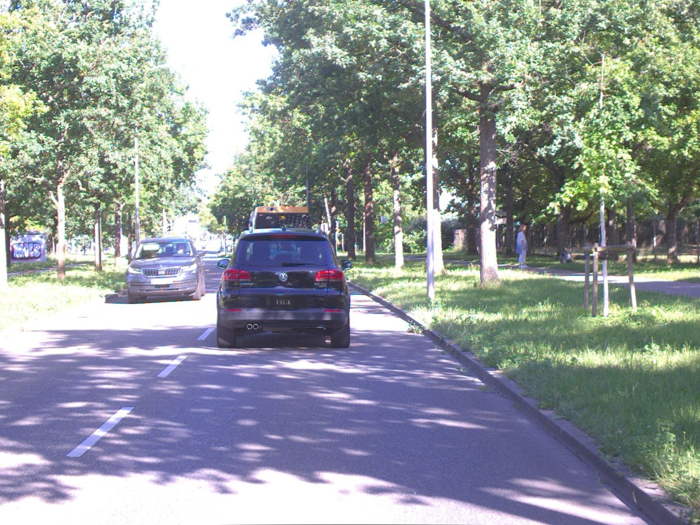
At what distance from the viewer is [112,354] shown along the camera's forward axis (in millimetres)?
20021

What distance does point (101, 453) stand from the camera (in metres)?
10.6

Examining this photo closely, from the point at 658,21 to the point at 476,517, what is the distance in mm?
24986

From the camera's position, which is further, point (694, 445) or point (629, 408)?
point (629, 408)

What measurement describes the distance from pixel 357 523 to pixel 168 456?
2.66 m

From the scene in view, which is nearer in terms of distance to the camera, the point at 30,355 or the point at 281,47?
the point at 30,355

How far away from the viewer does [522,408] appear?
13.8m

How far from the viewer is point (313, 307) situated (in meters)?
19.5

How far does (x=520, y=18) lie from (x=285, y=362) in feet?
49.4

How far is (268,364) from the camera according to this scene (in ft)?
59.4

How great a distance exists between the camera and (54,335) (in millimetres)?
25125

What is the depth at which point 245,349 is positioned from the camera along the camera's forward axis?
20.2 metres

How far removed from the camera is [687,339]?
18.7m

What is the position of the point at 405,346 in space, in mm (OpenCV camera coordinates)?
(787, 1189, 21363)

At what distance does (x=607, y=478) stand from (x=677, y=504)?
159 cm

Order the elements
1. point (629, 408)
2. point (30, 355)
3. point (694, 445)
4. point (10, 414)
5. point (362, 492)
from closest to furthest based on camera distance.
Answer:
point (362, 492) < point (694, 445) < point (629, 408) < point (10, 414) < point (30, 355)

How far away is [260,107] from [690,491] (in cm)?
6358

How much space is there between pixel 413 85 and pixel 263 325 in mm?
22769

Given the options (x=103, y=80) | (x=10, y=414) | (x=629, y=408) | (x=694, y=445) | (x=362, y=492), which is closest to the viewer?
(x=362, y=492)

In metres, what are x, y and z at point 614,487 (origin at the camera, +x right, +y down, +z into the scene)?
(1.62, 1.37, 9.19)

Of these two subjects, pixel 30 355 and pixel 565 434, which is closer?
pixel 565 434

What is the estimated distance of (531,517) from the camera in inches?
328

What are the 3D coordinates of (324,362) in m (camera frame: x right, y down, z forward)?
(-0.31, 1.21, 18.35)
